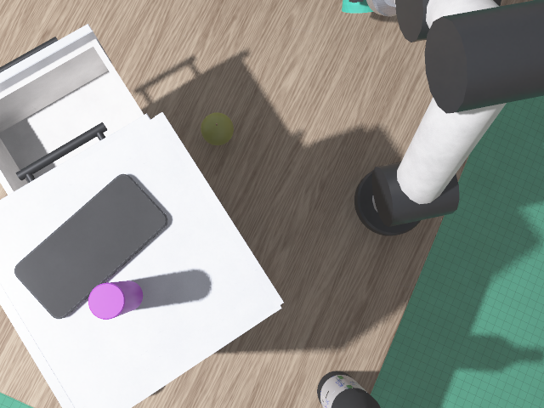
the phone located at (90, 246) vs the cylinder located at (115, 299), which is further away
Answer:
phone
Is it the case that the point at (533, 102) is closer to the camera than the point at (371, 199)?
Answer:
Nope.
What is the depth value of the point at (34, 74)? In cm, please.
Answer:
71.5
Find the distance between the cylinder located at (115, 299) and the phone located at (90, 246). In cm, please.
Answer:
10.3
